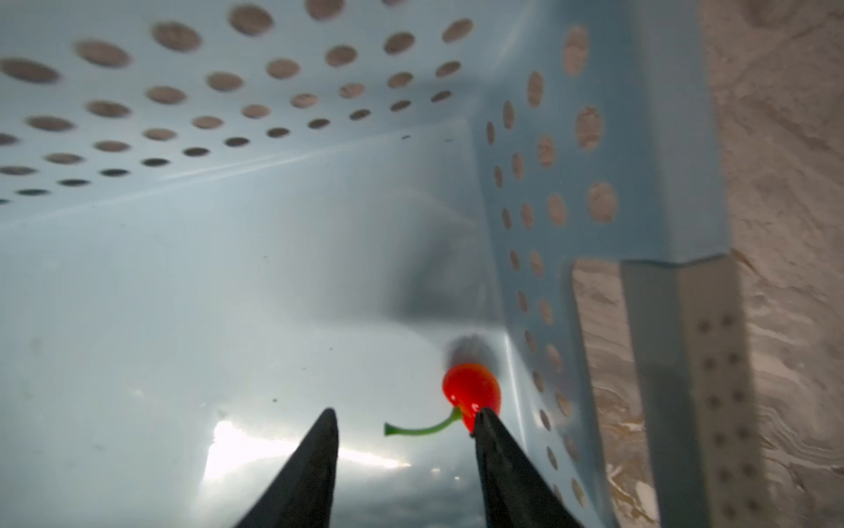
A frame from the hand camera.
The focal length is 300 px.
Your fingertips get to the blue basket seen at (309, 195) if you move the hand 44 millimeters to the left, 55 millimeters up and 60 millimeters forward.
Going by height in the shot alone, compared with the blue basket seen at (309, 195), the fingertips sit lower.
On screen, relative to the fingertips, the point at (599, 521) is lower.
